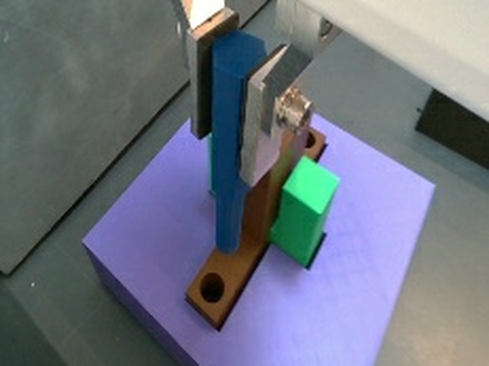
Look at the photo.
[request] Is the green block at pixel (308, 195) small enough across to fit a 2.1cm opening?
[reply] No
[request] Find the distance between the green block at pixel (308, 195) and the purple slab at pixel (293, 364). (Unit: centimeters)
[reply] The distance is about 9cm.
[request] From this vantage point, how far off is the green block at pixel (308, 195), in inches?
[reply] The depth is 9in.
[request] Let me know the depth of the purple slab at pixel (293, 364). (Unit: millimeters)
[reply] About 235mm from the camera.
